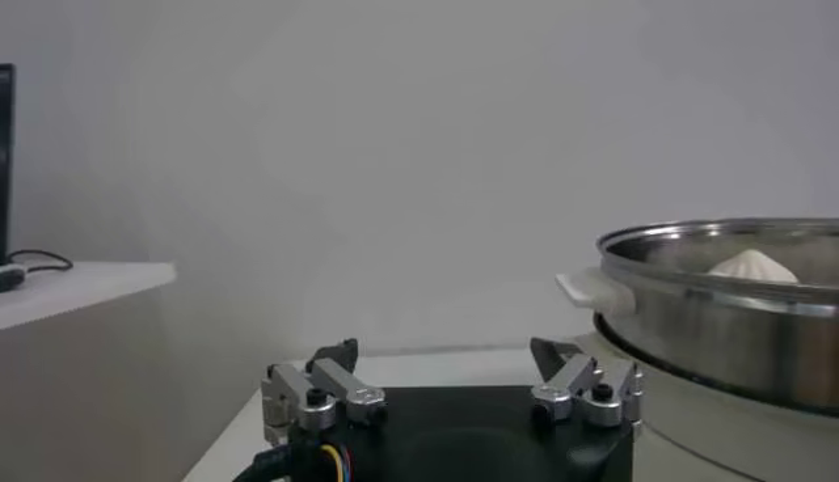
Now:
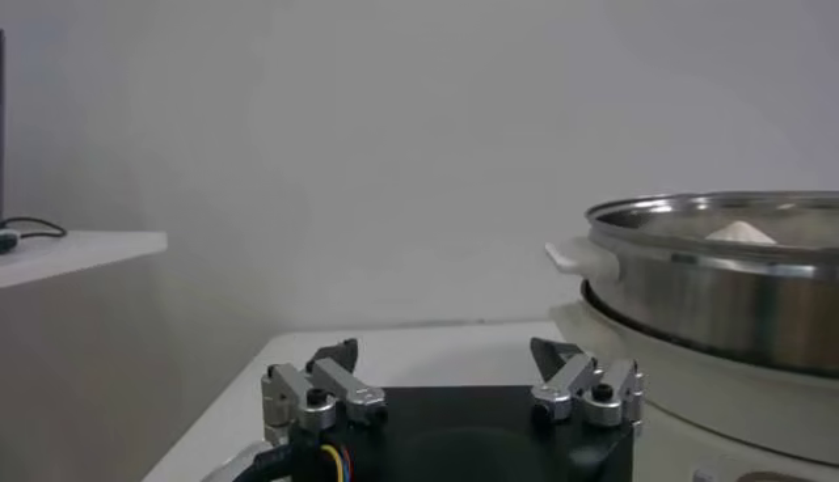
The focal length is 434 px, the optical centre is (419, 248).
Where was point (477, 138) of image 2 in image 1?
[482, 164]
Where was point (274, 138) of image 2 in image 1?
[280, 166]
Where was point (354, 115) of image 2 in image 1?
[360, 143]
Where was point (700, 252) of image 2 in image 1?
[716, 288]
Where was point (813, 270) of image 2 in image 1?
[832, 310]
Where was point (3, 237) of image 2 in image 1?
[9, 273]
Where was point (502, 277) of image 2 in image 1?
[509, 302]
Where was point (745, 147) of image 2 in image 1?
[750, 170]
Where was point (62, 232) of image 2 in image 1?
[68, 264]
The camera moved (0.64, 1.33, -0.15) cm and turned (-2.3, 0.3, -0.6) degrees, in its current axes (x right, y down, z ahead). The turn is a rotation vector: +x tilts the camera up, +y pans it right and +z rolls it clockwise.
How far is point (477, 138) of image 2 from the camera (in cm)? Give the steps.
Same point in image 1: (482, 164)
Lens distortion: small
With the camera's turn undone = (482, 164) rotated by (2.3, -0.3, 0.6) degrees = (481, 147)
Disparity in y = 147 - 138 = 9 px, too small to triangulate
Estimated depth ≈ 66.1 cm
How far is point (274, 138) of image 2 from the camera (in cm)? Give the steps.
Same point in image 1: (280, 166)
Lens distortion: small
With the camera's turn undone = (280, 166) rotated by (2.3, -0.3, 0.6) degrees = (277, 146)
Disparity in y = 146 - 138 = 8 px, too small to triangulate
Estimated depth ≈ 67.6 cm
